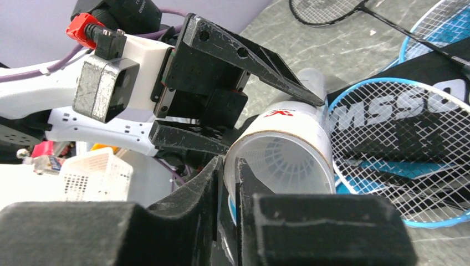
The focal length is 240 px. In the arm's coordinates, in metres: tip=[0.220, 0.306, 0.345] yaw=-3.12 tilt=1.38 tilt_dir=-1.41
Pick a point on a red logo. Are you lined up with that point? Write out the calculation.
Red logo: at (284, 113)
Where the gripper would land if lowered straight down: (348, 215)
Error right in the image ~ 0.028 m, ignoring height (the point only appears left of the landing spot because of the viewpoint)
Error up in the image ~ 0.037 m
Image right, in the arm's axes = (cos(yaw), sin(yaw)) = (cos(-3.12), sin(-3.12)) = (-1.000, -0.022)
Image up, in the arm's axes = (-sin(yaw), cos(yaw)) = (0.022, -1.000)
Move = error right * image right + error up * image up = 0.028 * (-1.000, -0.022) + 0.037 * (0.022, -1.000) = (-0.027, -0.038) m
New position = tip + move = (0.220, 0.306) + (-0.027, -0.038) = (0.193, 0.268) m
Distance to move = sqrt((-0.027)**2 + (-0.038)**2) = 0.047 m
Lined up (within 0.02 m)? 0.047 >= 0.02, so no
